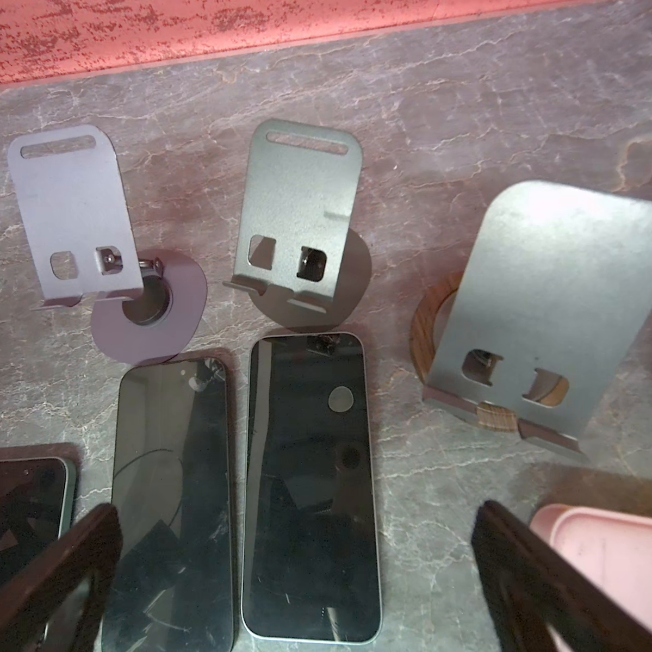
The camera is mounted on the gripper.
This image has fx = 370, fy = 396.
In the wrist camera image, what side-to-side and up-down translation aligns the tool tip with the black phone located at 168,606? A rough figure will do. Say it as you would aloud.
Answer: left: six centimetres and down: twelve centimetres
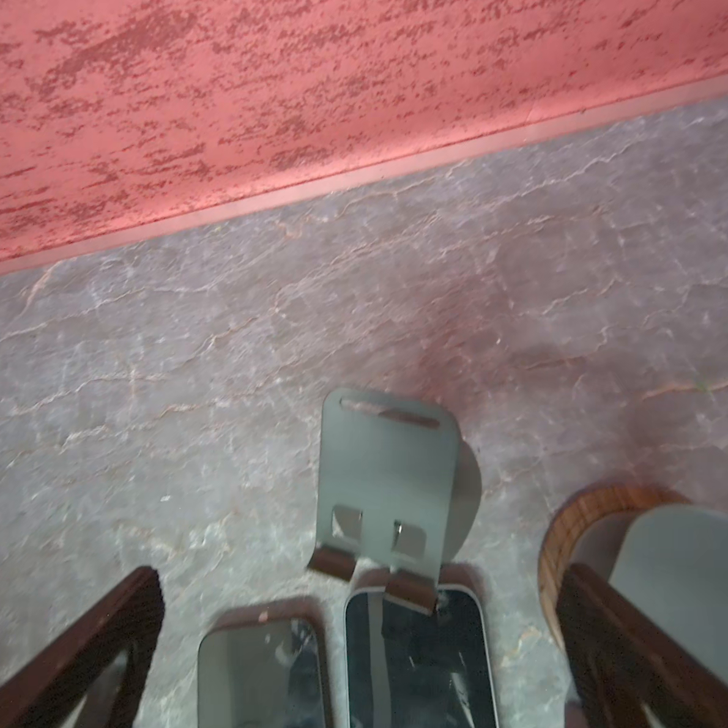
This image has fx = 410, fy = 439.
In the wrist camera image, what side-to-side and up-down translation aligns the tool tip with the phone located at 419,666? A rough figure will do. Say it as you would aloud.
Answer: right: three centimetres and down: thirteen centimetres
